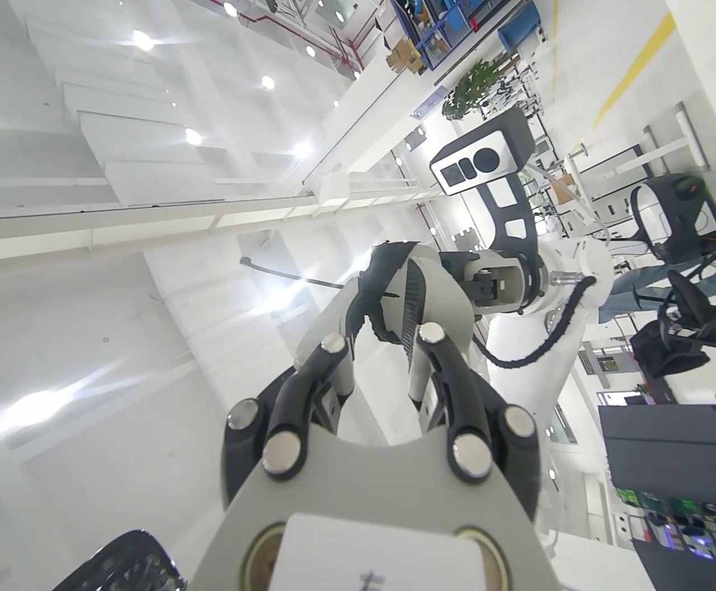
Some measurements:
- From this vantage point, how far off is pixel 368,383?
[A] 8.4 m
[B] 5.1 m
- B
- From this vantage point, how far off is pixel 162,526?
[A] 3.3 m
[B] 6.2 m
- A
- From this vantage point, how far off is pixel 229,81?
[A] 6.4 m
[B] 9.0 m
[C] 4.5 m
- C
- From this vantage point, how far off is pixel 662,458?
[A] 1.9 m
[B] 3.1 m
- B
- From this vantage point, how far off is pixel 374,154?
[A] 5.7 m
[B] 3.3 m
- A
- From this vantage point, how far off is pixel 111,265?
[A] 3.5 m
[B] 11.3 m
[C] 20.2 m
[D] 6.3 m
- A
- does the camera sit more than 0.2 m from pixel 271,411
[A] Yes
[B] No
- B
